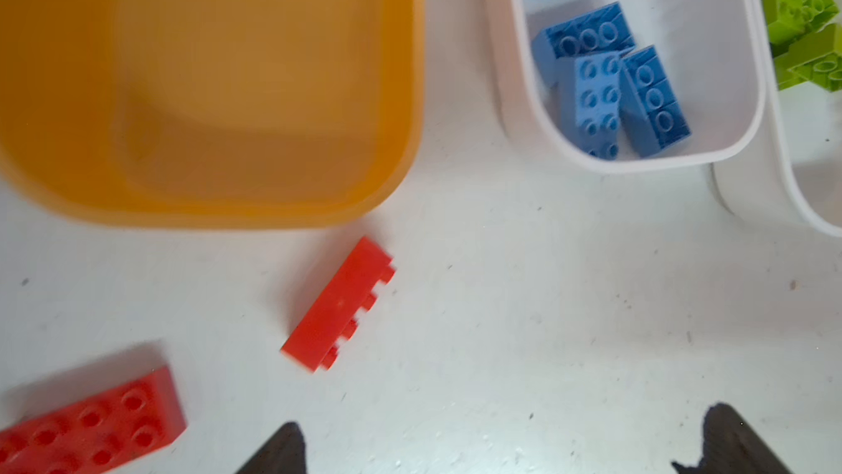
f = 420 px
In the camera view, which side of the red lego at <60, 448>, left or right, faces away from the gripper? left
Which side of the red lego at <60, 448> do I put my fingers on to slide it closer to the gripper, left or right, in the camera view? left
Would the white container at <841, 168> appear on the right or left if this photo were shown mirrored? left
